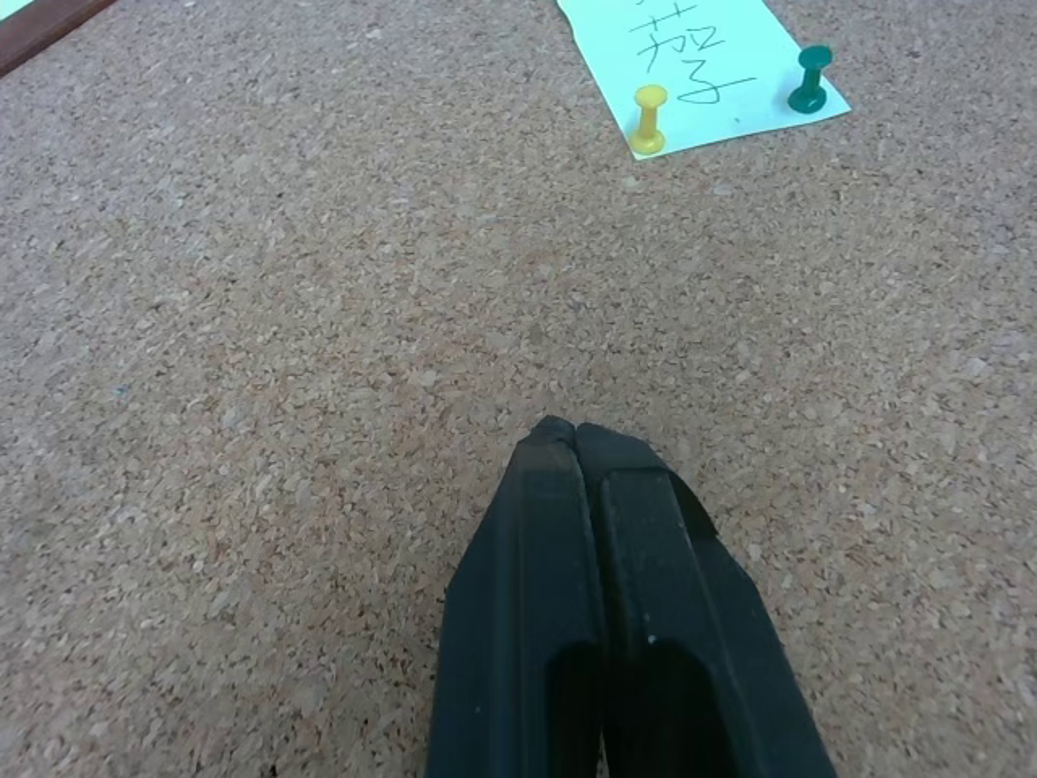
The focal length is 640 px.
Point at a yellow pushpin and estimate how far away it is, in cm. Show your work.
Position in the image: (648, 122)
Edge pixels: (645, 155), (650, 85)
Size in pixels = sqrt((650 - 645)^2 + (155 - 85)^2) = 70 px
Actual size: about 1.5 cm
Distance = focal length * actual size / size in pixels = 640 * 1.5 / 70 = 13.7 cm
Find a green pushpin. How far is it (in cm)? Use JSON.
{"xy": [807, 80], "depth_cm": 14.5}
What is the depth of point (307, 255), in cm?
13.4
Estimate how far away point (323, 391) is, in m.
0.118
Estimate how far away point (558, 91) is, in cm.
15.6
